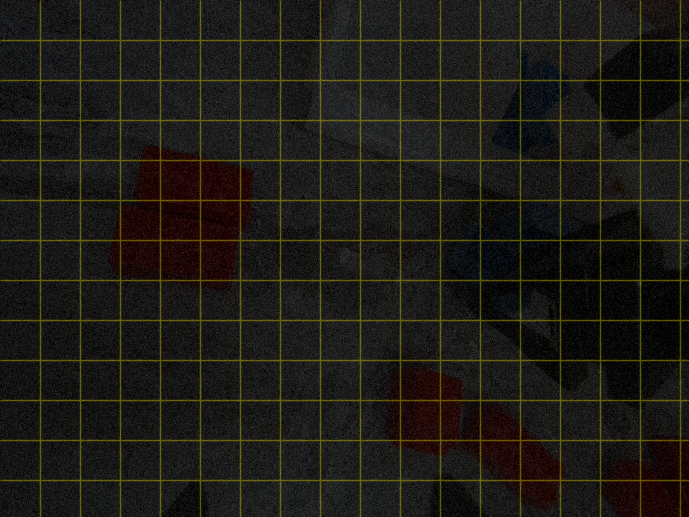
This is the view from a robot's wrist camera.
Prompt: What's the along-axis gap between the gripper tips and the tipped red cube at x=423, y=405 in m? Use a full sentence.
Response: The approach-axis offset between the TCP and the tipped red cube at x=423, y=405 is 0.10 meters.

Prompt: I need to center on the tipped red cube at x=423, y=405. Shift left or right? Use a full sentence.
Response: Relative to the gripper, the tipped red cube at x=423, y=405 is on the right.

